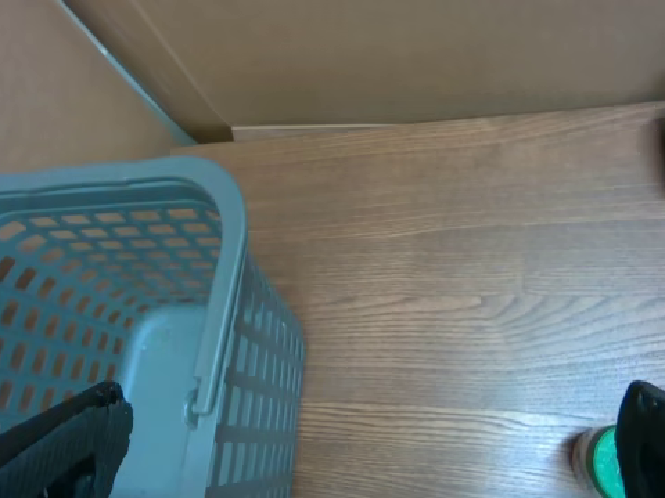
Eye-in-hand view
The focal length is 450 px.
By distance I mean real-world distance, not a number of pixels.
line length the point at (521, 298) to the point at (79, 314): 48.5 cm
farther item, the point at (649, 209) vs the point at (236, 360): the point at (649, 209)
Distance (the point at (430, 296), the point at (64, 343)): 39.8 cm
